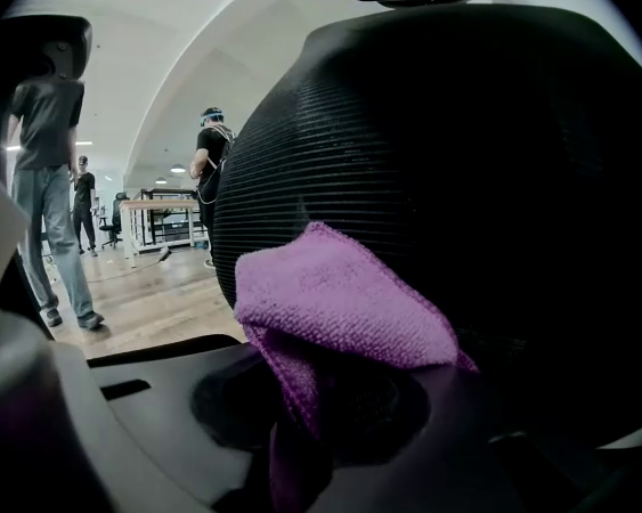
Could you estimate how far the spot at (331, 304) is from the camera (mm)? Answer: Approximately 71 mm
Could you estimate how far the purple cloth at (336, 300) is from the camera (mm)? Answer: Approximately 73 mm
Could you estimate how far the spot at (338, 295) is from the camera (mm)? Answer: Approximately 74 mm
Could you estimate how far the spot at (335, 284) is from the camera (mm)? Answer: Approximately 78 mm
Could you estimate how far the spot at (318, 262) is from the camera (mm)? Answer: Approximately 86 mm
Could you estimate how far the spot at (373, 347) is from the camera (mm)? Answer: Approximately 65 mm
